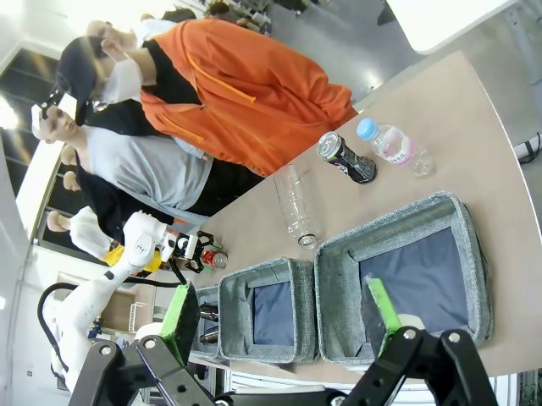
[INFO] the basket seen at (380, 231) distance from viewpoint: 51 cm
[INFO] point (91, 224) to the basket seen at (380, 231) dist: 230 cm
[INFO] point (78, 274) vs point (22, 316) farther: point (78, 274)
[INFO] point (135, 156) depth from viewpoint: 116 cm
